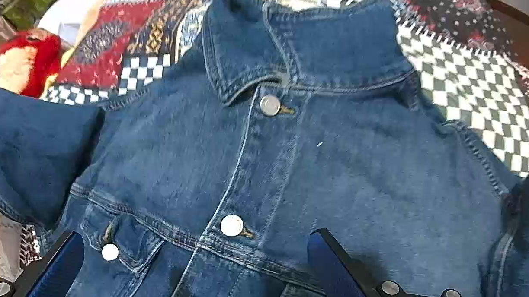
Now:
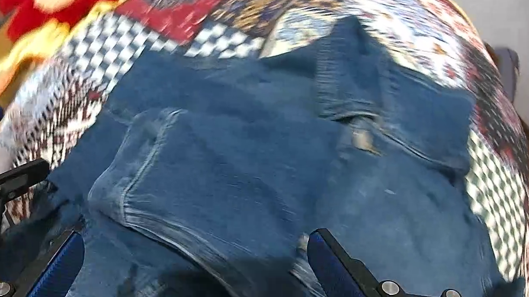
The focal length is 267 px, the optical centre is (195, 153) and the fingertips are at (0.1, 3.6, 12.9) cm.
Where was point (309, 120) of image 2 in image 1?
[215, 111]
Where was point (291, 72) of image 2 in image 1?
[192, 73]
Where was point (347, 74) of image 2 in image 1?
[230, 52]
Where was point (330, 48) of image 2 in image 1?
[209, 34]
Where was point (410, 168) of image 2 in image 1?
[338, 109]
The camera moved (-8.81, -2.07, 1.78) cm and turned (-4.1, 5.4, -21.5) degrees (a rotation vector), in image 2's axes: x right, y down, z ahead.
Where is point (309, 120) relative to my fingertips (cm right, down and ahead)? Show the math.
Match in image 1: (215, 111)
Lens distortion: too large to triangulate
Depth ≈ 21.8 cm
Right of the camera ≈ 10.0 cm
Down from the camera ≈ -2.9 cm
From the fingertips = (right, down, depth) - fingertips = (10.0, -2.9, 21.8) - (0.1, 3.6, 12.9) = (9.9, -6.5, 8.9) cm
Would closing now pinch that exact spot? no
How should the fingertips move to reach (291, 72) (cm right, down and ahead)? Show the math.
Match in image 1: (192, 73)
Lens distortion: too large to triangulate
Depth ≈ 23.5 cm
Right of the camera ≈ 9.2 cm
Down from the camera ≈ -7.7 cm
From the fingertips = (right, down, depth) - fingertips = (9.2, -7.7, 23.5) - (0.1, 3.6, 12.9) = (9.1, -11.3, 10.6) cm
Would closing now pinch that exact spot? no
